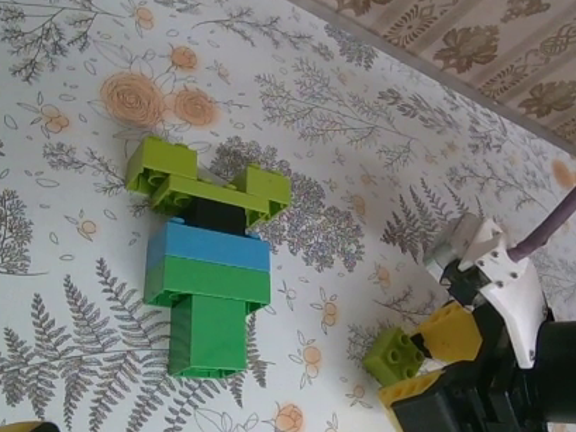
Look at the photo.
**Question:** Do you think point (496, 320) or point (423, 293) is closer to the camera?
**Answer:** Point (496, 320).

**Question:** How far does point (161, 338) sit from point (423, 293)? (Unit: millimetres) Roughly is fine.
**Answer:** 216 mm.

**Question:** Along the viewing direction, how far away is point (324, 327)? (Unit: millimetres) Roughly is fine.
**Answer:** 366 mm.

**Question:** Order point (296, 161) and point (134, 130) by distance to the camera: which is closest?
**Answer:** Point (134, 130).

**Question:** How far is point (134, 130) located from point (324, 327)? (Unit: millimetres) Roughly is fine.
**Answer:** 176 mm.

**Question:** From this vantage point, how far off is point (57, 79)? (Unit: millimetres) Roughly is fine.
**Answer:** 334 mm.

